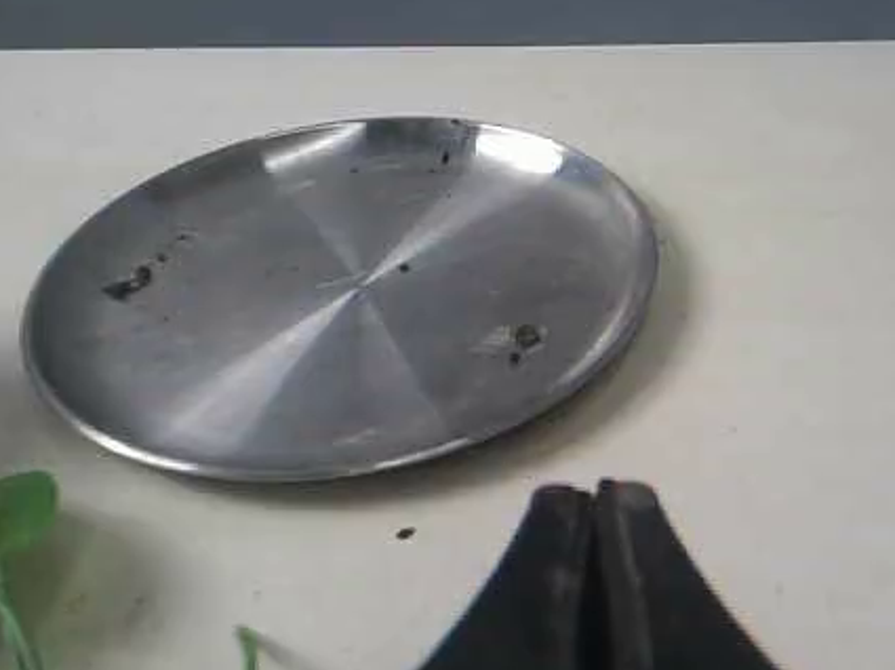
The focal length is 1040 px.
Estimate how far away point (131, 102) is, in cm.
61.8
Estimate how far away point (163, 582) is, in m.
0.329
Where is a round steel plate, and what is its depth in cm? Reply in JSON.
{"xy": [352, 298], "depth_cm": 44.9}
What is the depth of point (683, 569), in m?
0.095
